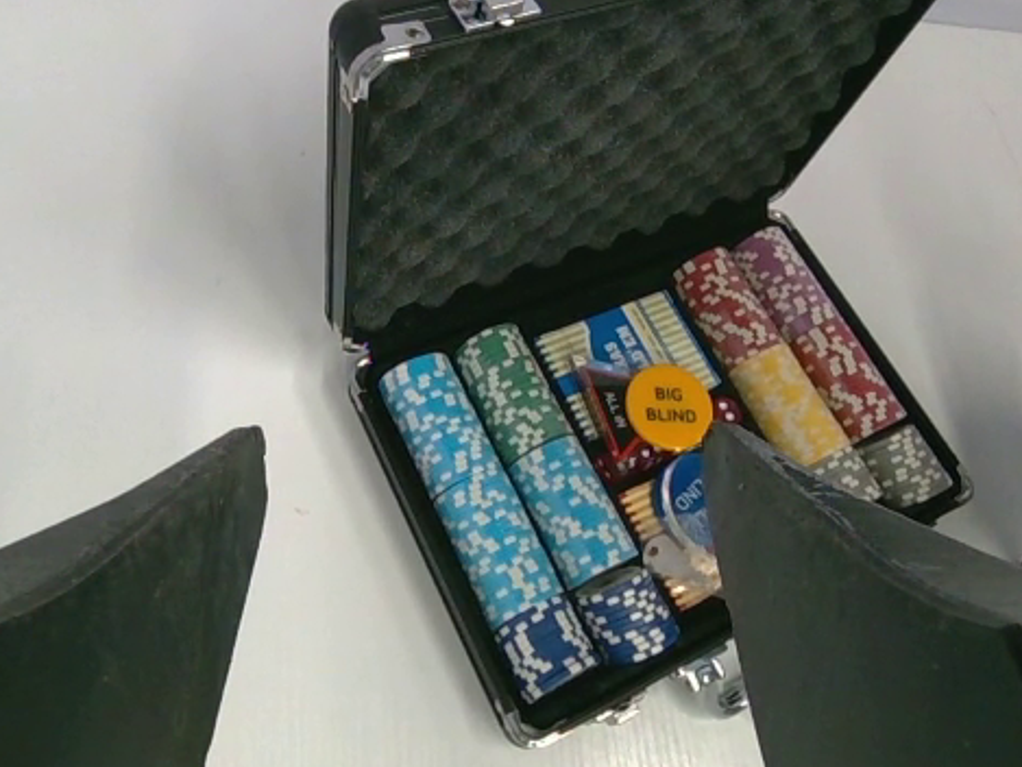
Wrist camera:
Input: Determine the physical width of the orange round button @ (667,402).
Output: About 4.7cm
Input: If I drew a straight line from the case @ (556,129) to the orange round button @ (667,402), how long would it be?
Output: About 16.5cm
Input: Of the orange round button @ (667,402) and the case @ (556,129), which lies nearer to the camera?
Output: The case
